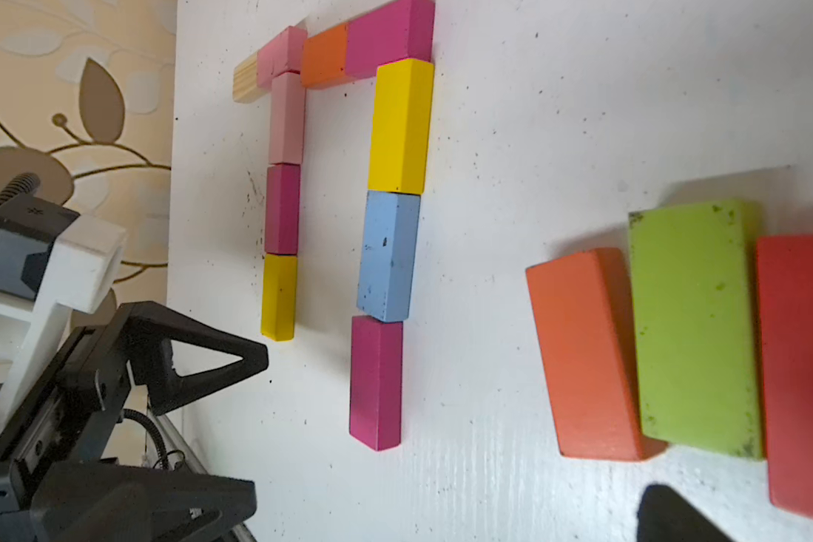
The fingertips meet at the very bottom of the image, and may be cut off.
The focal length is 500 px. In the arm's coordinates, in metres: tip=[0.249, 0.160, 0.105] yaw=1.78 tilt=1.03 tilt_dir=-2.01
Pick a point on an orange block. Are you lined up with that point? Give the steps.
Orange block: pixel (584, 353)
Going straight down, the gripper lands at: (626, 436)
Gap right in the image ≈ -0.012 m
Gap up in the image ≈ 0.021 m
Image right, in the arm's axes = (cos(yaw), sin(yaw)) = (cos(1.78), sin(1.78)) = (-0.208, 0.978)
Image up, in the arm's axes = (-sin(yaw), cos(yaw)) = (-0.978, -0.208)
Move = gap right * image right + gap up * image up = -0.012 * (-0.208, 0.978) + 0.021 * (-0.978, -0.208) = (-0.018, -0.016) m
New position = tip + move = (0.249, 0.160) + (-0.018, -0.016) = (0.231, 0.144) m
Length of the move = sqrt((-0.018)^2 + (-0.016)^2) = 0.024 m
Lined up (within 0.02 m)? 0.024 >= 0.02, so no
